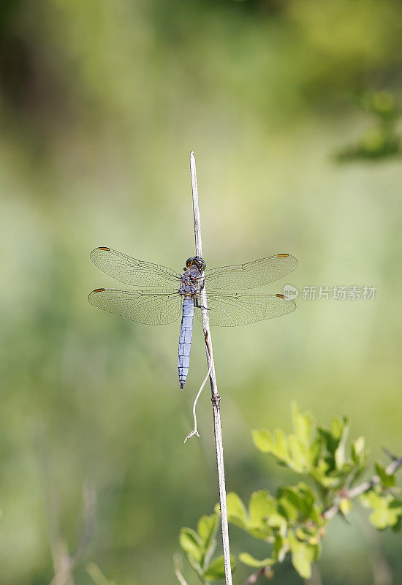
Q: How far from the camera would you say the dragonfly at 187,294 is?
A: 31.1 centimeters.
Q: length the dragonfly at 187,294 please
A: 7.5 centimeters.
